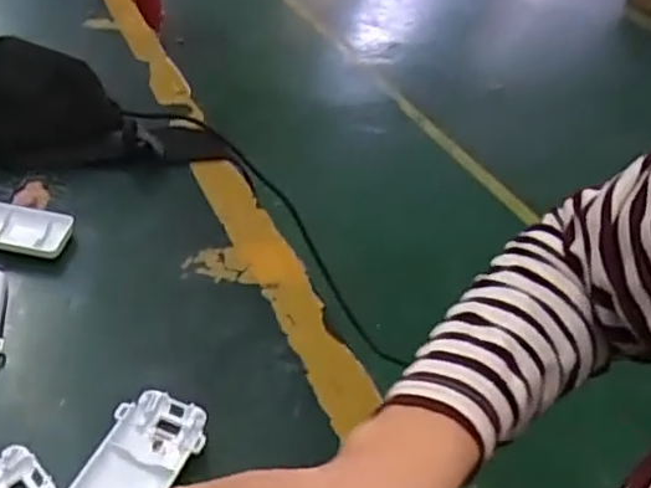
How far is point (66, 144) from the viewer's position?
2.080 feet

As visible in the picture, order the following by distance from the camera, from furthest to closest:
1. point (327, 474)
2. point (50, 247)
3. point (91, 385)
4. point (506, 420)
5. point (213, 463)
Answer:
point (50, 247)
point (91, 385)
point (213, 463)
point (506, 420)
point (327, 474)

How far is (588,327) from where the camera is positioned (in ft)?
1.27

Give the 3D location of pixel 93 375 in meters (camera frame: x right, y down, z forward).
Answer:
(-0.147, 0.084, 0.436)

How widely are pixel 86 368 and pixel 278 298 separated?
0.14 metres

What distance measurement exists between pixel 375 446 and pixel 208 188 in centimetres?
35.4

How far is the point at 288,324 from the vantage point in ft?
1.62

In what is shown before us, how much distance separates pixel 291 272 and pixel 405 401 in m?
0.21

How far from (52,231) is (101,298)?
0.09m

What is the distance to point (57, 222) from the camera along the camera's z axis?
0.53 m

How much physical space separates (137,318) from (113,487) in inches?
5.49

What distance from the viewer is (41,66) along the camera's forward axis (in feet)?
2.06

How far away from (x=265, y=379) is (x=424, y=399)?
0.471ft

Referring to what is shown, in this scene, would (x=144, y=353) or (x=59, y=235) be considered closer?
(x=144, y=353)

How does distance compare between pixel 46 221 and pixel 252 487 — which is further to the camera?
pixel 46 221

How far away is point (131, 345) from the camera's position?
0.46 m

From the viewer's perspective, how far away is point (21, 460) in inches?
14.07

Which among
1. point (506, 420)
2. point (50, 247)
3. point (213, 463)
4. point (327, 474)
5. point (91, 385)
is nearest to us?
point (327, 474)

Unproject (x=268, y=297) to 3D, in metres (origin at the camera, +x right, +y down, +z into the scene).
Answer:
(-0.042, 0.039, 0.516)

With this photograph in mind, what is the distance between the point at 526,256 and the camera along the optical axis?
406 mm

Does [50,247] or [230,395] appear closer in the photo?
[230,395]

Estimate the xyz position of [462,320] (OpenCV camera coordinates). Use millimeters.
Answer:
(68, 39, 380)

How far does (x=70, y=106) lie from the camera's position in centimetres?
63.6
